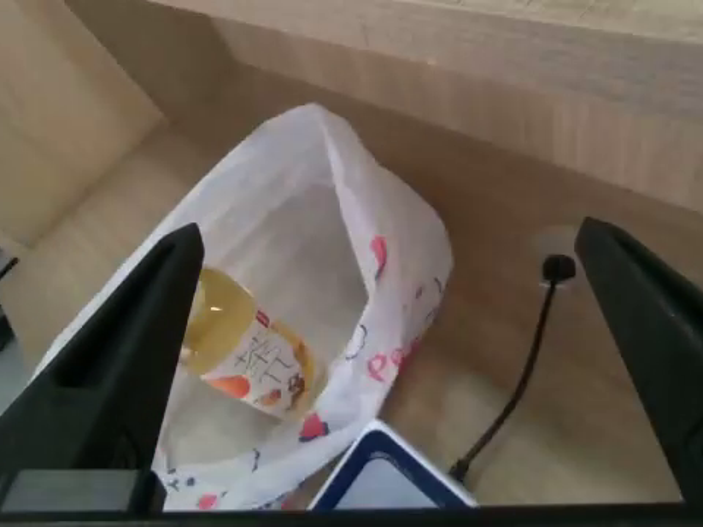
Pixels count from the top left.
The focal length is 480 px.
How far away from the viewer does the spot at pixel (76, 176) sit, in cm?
Roughly 68.0 centimeters.
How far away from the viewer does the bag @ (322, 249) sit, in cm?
Roughly 44.3 centimeters.
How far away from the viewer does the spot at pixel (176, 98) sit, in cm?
Roughly 68.5 centimeters.
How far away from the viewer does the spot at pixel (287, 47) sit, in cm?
Roughly 59.7 centimeters.
